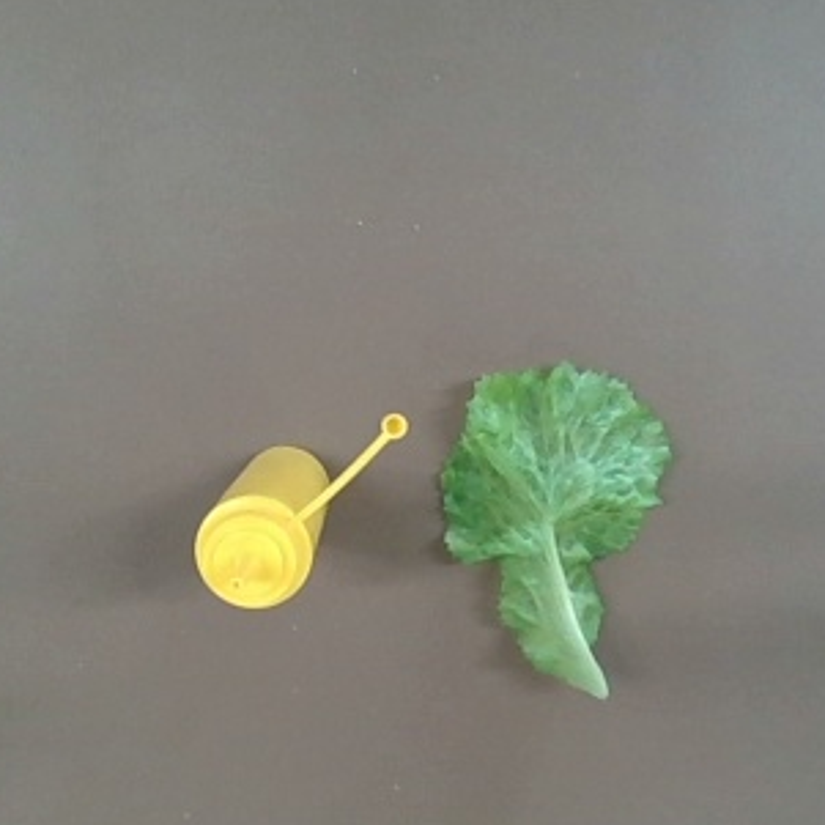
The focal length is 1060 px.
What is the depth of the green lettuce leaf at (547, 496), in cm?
55.2
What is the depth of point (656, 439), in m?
0.55
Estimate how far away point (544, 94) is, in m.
0.53
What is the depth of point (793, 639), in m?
0.58
